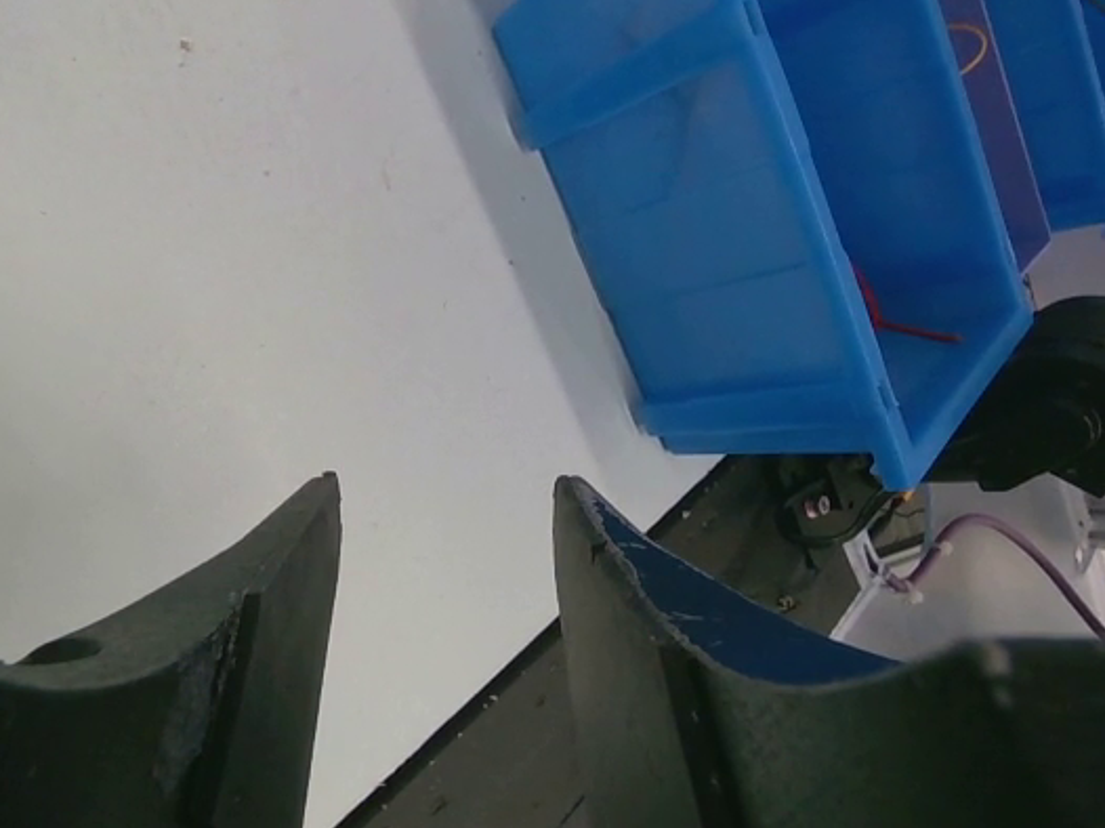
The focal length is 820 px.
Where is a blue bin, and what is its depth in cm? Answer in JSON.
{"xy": [662, 118], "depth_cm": 30.0}
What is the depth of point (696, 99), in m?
0.285
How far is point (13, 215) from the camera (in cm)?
22.9
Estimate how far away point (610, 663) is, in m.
0.098
